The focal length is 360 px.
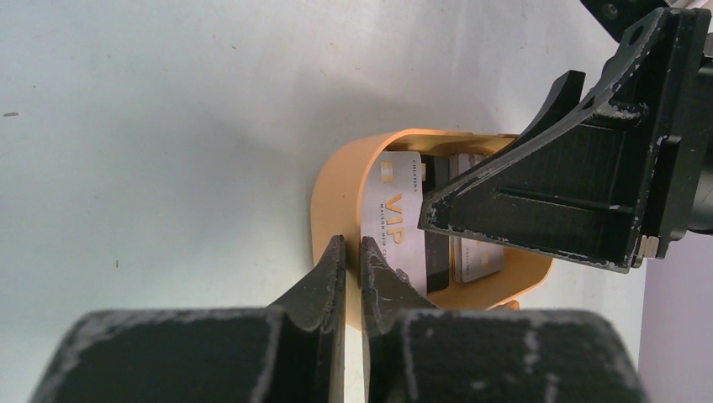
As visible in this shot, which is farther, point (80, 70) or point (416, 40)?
point (416, 40)

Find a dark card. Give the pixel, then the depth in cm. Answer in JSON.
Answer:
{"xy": [434, 256], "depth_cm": 21.2}

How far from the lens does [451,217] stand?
0.158m

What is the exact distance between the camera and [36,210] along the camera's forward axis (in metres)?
0.114

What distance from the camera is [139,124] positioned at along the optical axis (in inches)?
5.20

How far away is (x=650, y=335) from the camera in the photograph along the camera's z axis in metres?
0.619

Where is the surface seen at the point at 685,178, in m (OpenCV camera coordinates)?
(0.128, -0.010, 0.140)

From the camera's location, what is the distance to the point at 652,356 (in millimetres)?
612

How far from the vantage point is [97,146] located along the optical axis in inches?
4.89

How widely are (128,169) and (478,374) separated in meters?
0.139

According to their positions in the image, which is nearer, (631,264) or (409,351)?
(409,351)

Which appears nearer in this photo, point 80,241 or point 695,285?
point 80,241

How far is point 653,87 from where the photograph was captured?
136 millimetres

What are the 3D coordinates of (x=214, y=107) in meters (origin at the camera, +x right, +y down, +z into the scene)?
(-0.060, -0.040, 0.149)

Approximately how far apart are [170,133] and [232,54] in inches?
1.72

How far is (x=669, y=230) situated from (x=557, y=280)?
0.251 metres

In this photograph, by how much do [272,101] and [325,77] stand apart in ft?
0.111

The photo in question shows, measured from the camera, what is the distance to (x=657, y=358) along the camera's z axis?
23.91 inches

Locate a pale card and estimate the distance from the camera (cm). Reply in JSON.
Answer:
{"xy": [477, 259], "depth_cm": 22.8}
